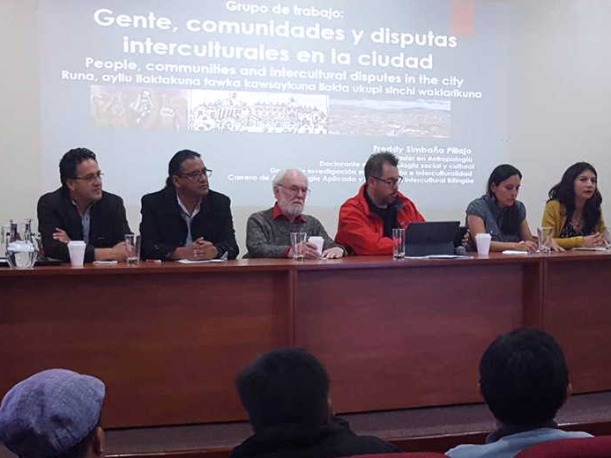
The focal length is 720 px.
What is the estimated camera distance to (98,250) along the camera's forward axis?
11.1 feet

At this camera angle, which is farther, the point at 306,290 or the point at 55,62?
the point at 55,62

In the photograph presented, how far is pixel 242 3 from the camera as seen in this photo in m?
4.71

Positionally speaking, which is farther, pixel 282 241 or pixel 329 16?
pixel 329 16

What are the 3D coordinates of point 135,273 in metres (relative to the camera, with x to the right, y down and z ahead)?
(-0.72, 0.19, 3.02)

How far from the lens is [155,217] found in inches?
148

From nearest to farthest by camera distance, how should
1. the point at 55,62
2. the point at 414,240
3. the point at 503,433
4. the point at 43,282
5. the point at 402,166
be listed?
1. the point at 503,433
2. the point at 43,282
3. the point at 414,240
4. the point at 55,62
5. the point at 402,166

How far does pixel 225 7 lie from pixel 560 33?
2.68 metres

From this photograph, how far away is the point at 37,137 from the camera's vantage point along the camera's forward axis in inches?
171

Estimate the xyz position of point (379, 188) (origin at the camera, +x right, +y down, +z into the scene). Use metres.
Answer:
(0.40, -0.22, 3.93)

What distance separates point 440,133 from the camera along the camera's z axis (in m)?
5.18

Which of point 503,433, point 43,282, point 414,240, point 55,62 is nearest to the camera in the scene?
point 503,433

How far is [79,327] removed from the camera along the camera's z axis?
2970 millimetres

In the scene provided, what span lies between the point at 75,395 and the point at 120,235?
264 centimetres

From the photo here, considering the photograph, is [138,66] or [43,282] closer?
[43,282]

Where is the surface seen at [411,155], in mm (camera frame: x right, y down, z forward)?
(745, -520, 5124)

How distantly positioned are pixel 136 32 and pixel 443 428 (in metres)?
2.97

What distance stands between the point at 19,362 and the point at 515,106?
4.06 m

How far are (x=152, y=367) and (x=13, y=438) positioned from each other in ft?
6.14

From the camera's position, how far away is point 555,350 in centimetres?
151

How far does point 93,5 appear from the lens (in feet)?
14.4

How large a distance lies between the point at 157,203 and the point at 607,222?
3792mm

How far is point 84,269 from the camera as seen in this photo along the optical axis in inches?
114
